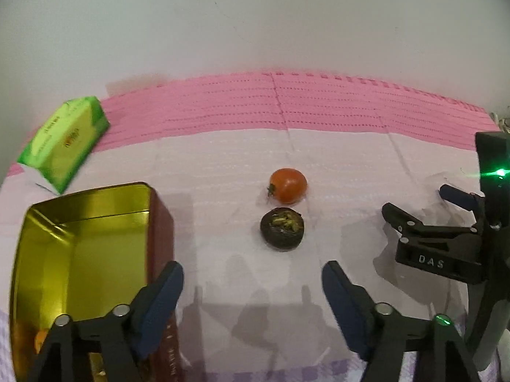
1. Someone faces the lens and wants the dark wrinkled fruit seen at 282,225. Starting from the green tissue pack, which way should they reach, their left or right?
left
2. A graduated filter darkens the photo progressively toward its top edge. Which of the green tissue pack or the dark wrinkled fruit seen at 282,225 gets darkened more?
the green tissue pack
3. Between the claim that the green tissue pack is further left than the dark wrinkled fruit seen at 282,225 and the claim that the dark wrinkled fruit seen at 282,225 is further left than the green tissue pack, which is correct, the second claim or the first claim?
the first claim
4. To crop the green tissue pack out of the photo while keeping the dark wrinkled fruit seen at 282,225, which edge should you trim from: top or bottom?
top
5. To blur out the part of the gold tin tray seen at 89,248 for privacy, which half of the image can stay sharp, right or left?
right
